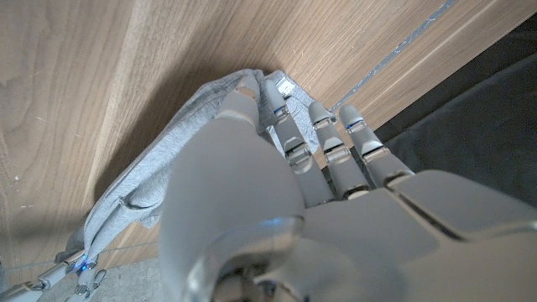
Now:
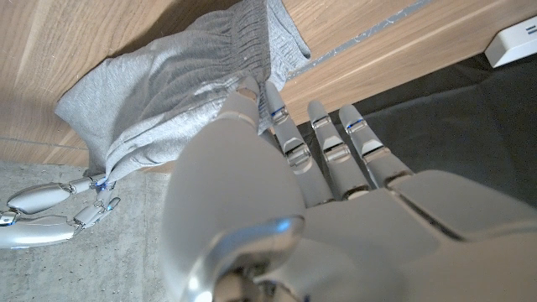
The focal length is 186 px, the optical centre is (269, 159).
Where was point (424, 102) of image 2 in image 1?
[489, 84]
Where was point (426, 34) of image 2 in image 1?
[474, 16]
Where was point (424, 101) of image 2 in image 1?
[490, 83]
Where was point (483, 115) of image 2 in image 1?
out of view
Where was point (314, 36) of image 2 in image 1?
[352, 64]
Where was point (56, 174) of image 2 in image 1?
[119, 276]
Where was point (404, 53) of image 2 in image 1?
[450, 44]
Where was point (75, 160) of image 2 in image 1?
[134, 258]
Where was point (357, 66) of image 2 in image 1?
[400, 76]
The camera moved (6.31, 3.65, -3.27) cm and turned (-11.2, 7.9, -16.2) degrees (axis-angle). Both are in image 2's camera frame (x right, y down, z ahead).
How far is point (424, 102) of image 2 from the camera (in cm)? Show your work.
In image 1: (489, 84)
Lens distortion: small, but non-square pixels can throw off triangulation
Estimated depth ≈ 50.7 cm
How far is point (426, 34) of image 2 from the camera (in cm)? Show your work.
In image 1: (474, 16)
Lens distortion: small, but non-square pixels can throw off triangulation
Estimated depth ≈ 37.4 cm
